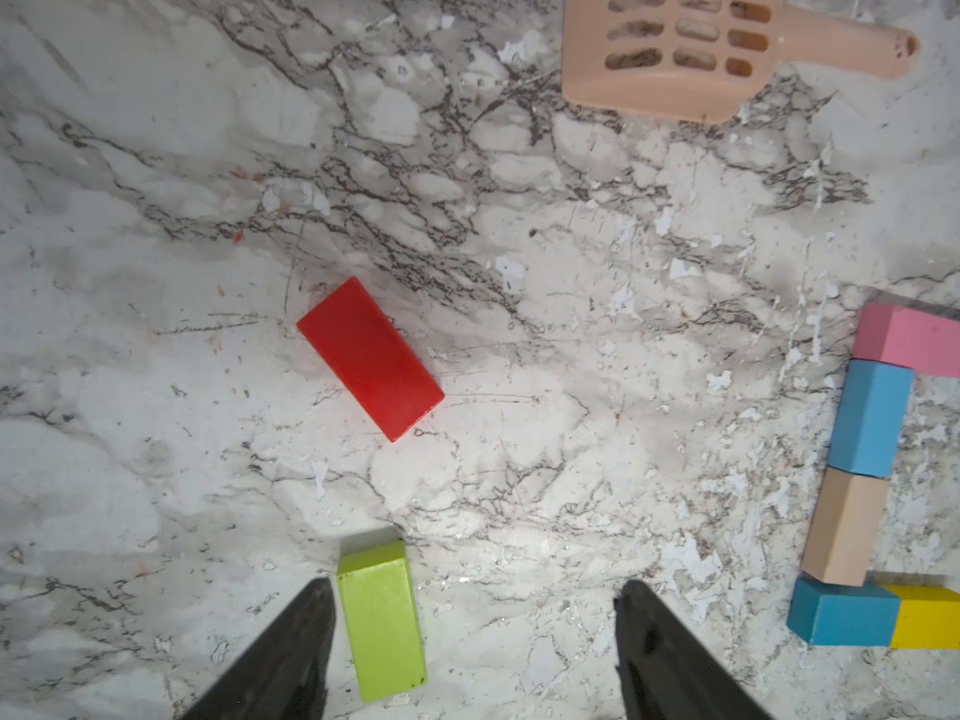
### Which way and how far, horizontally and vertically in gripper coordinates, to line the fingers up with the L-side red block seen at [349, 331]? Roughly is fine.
It's 5 cm to the left and 3 cm up in the gripper's frame.

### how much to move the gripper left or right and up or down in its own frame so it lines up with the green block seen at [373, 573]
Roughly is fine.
The alignment correction needed for the green block seen at [373, 573] in the tool frame is 4 cm to the left and 7 cm down.

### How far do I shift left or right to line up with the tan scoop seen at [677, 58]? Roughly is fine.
I'd say 9 cm to the right.

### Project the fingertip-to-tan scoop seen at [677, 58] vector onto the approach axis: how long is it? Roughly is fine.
About 15 cm.

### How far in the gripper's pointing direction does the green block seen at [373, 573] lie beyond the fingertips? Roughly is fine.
Roughly 6 cm ahead of the tips.

